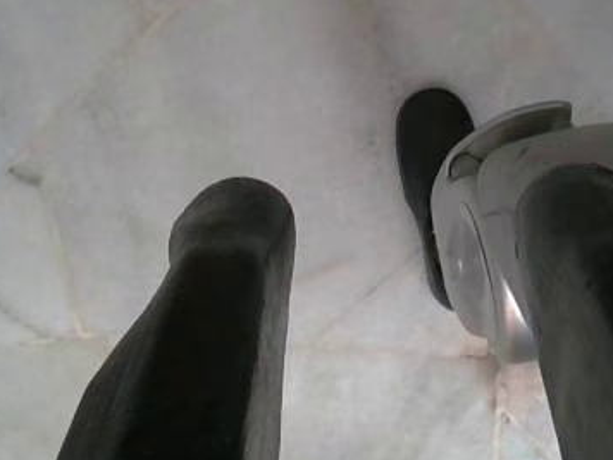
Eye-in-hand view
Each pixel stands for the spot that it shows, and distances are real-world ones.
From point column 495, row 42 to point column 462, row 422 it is 32.8cm.
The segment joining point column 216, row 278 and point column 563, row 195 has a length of 4.7cm.
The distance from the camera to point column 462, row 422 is 61.8cm.
